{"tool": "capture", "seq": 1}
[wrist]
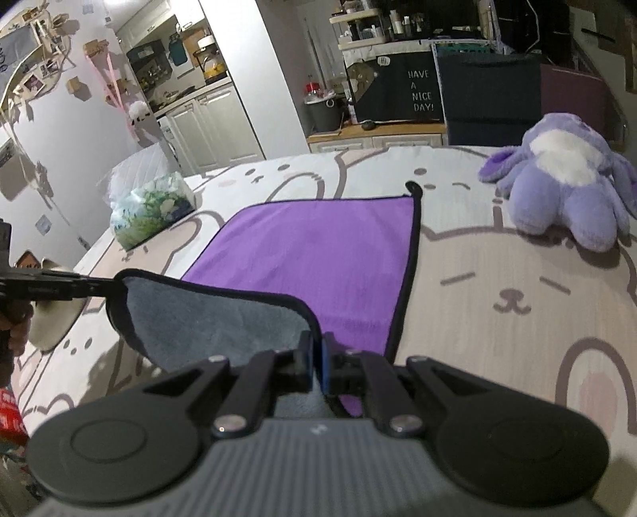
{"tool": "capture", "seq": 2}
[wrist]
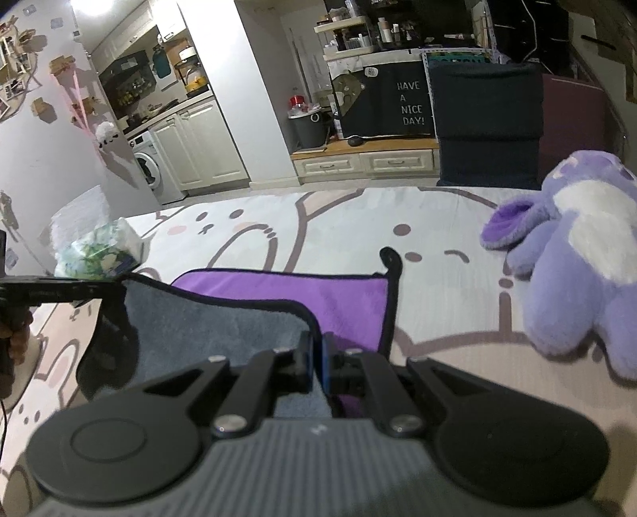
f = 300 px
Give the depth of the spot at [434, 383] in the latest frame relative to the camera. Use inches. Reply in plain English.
It's roughly 2.8 inches from the lens.
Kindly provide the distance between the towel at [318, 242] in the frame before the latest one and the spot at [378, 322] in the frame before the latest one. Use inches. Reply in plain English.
Estimated: 5.3 inches.
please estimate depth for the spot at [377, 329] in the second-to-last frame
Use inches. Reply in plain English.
Somewhere near 9.6 inches.
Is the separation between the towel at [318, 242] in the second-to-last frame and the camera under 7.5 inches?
No.
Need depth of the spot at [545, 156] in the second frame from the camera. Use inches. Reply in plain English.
Depth: 44.0 inches.
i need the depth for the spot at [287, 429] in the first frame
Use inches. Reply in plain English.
It's roughly 2.2 inches from the lens.
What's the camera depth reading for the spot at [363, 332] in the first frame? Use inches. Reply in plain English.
About 9.6 inches.
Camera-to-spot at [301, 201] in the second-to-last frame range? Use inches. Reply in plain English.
Its depth is about 16.7 inches.
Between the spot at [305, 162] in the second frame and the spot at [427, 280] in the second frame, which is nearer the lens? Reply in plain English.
The spot at [427, 280] in the second frame is nearer.
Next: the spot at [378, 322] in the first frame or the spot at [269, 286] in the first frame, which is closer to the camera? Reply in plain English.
Closer: the spot at [378, 322] in the first frame
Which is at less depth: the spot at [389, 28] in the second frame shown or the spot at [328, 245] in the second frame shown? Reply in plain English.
It's the spot at [328, 245] in the second frame shown.
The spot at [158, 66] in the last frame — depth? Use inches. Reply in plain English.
About 84.8 inches.
